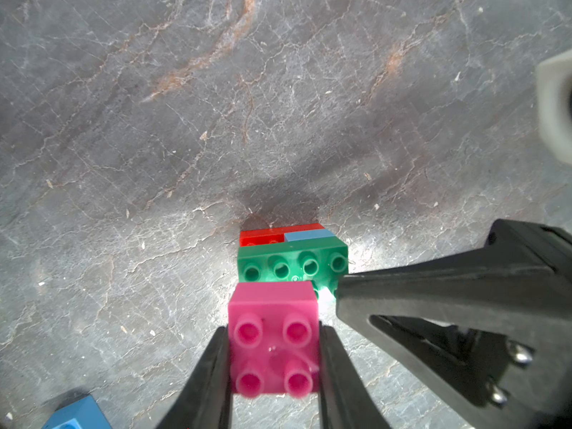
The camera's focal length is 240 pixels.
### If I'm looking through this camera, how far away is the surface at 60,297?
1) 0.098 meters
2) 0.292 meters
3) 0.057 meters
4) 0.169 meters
4

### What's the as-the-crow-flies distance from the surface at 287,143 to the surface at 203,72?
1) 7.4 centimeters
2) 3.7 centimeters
1

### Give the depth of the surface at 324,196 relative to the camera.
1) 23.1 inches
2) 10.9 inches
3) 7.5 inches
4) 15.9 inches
3

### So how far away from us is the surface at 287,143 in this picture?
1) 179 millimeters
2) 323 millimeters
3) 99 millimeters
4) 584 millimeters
1

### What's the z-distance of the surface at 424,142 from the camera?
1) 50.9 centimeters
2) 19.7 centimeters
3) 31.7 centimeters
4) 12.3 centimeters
2

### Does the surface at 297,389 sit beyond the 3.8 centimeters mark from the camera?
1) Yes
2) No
1

